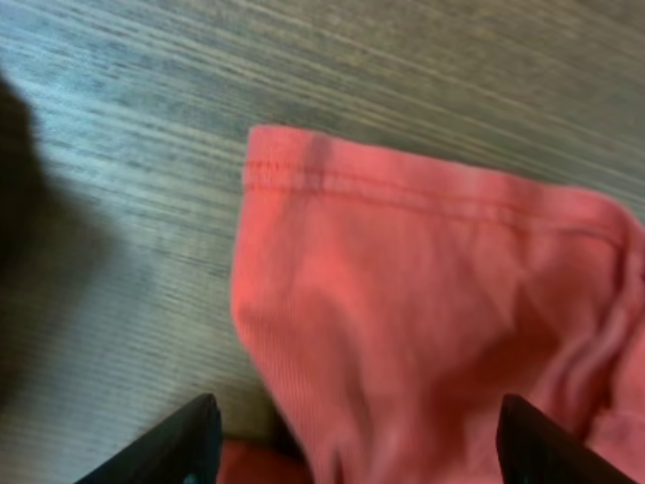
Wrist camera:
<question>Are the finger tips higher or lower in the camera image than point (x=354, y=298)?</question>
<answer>The finger tips are lower in the camera image.</answer>
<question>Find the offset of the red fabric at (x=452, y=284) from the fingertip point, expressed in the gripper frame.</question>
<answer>Shift 2.7 centimetres to the right, 0.5 centimetres up and 4.6 centimetres forward.</answer>
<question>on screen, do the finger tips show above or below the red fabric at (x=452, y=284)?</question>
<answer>In the image, the finger tips are below the red fabric at (x=452, y=284).</answer>
